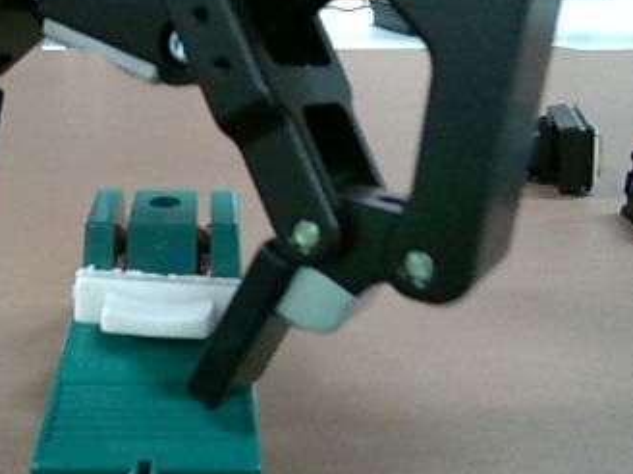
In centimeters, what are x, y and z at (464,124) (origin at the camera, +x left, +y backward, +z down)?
(-2.1, -11.3, -1.6)

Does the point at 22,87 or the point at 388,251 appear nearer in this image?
the point at 388,251

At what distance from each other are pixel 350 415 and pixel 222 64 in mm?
112

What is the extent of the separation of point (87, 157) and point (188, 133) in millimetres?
71

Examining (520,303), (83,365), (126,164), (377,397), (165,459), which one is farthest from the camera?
(126,164)

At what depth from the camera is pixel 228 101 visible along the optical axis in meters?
0.123

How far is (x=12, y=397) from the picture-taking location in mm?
196

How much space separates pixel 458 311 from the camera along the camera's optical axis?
26.3cm

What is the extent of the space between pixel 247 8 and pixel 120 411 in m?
0.081

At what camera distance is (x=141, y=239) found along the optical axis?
189 millimetres

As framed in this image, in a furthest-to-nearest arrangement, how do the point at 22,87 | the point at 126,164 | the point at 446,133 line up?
the point at 22,87 → the point at 126,164 → the point at 446,133

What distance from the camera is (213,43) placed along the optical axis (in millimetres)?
122

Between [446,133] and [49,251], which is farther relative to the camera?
[49,251]

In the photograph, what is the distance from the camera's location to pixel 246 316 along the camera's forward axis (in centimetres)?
13.9

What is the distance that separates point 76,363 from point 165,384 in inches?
0.84

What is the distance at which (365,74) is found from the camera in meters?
0.645

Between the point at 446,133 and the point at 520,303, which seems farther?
the point at 520,303

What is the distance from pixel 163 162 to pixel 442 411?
0.783 ft

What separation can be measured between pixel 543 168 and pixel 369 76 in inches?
10.67

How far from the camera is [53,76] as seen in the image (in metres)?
0.586

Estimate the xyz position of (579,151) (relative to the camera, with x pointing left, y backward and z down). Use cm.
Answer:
(-12.2, -37.6, -4.0)

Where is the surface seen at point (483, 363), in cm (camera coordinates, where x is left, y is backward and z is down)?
(-4.9, -23.3, 3.8)

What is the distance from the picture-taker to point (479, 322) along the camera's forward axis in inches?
10.10
